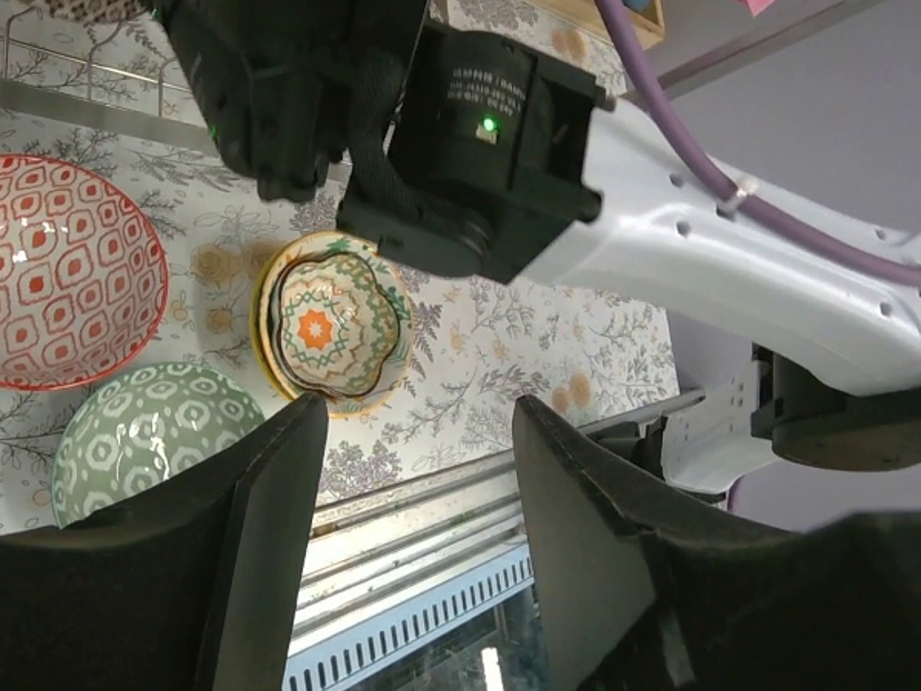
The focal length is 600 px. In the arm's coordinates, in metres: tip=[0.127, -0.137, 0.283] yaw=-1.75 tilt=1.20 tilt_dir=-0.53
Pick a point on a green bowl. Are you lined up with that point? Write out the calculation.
Green bowl: pixel (163, 417)
Going straight down, the gripper lands at: (137, 430)
Offset right in the image: about 0.015 m
Offset up in the image: about 0.008 m
Image right, in the arm's axes = (cos(yaw), sin(yaw)) = (cos(-1.75), sin(-1.75)) = (-0.178, -0.984)
Image up, in the arm's axes = (-sin(yaw), cos(yaw)) = (0.984, -0.178)
Move = offset right * image right + offset up * image up = 0.015 * (-0.178, -0.984) + 0.008 * (0.984, -0.178) = (0.005, -0.016) m
Target = tip + move = (0.127, -0.137) + (0.005, -0.016) = (0.132, -0.153) m
Length of the move = sqrt(0.005^2 + (-0.016)^2) = 0.017 m
Lined up (within 0.02 m)? 0.017 < 0.02, so yes
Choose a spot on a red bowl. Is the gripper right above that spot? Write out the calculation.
Red bowl: pixel (51, 263)
Going straight down, the gripper lands at: (137, 430)
Offset right in the image: about -0.044 m
Offset up in the image: about 0.092 m
Image right, in the arm's axes = (cos(yaw), sin(yaw)) = (cos(-1.75), sin(-1.75)) = (-0.178, -0.984)
Image up, in the arm's axes = (-sin(yaw), cos(yaw)) = (0.984, -0.178)
Move = offset right * image right + offset up * image up = -0.044 * (-0.178, -0.984) + 0.092 * (0.984, -0.178) = (0.098, 0.027) m
Target = tip + move = (0.127, -0.137) + (0.098, 0.027) = (0.225, -0.110) m
Length of the move = sqrt(0.098^2 + 0.027^2) = 0.102 m
Lined up (within 0.02 m)? 0.102 >= 0.02, so no
